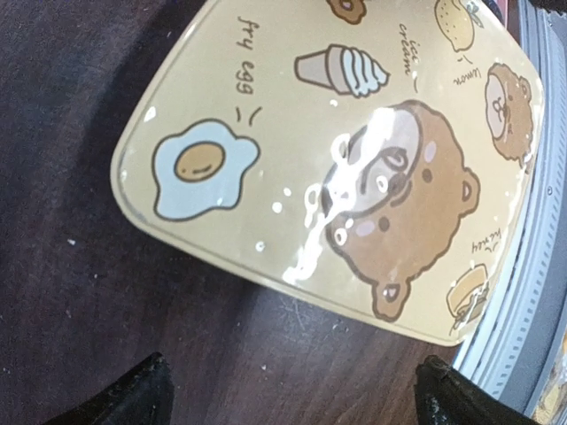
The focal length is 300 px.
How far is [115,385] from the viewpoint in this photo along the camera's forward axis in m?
0.067

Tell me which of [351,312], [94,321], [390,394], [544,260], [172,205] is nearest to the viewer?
[172,205]

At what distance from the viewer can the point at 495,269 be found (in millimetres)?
134

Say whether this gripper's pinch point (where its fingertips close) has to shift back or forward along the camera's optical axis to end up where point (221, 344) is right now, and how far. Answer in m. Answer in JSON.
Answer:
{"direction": "forward", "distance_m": 0.058}

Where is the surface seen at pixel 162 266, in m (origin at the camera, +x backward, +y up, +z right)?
(-0.140, -0.022, -0.065)

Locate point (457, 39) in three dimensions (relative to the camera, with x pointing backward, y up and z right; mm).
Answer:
(-113, 90, 82)

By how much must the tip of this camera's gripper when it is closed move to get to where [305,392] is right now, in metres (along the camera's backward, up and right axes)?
(-0.077, -0.057, 0.008)

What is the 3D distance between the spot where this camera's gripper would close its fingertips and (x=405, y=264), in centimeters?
6.1

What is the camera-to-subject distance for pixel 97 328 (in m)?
0.129

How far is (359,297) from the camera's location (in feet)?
0.347

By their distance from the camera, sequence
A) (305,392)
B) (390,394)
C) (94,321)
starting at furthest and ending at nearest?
(390,394)
(305,392)
(94,321)

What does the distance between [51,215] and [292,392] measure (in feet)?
0.566

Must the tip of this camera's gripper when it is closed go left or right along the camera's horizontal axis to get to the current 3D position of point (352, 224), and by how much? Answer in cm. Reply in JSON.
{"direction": "right", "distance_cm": 2.0}

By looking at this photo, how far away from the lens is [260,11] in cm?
8.4

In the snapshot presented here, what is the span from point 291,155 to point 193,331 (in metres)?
0.109

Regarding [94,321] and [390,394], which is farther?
[390,394]

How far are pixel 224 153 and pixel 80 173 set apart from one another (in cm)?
9.4

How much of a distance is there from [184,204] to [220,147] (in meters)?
0.020

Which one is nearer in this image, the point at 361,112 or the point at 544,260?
the point at 361,112

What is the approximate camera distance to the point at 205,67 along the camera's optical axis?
80mm

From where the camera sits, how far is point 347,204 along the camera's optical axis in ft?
0.332

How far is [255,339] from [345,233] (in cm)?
9.2

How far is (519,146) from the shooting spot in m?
0.133

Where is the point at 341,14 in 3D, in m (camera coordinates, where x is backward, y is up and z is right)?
(-0.094, 0.079, 0.019)

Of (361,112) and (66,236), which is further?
(66,236)

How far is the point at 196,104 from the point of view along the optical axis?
8.1cm
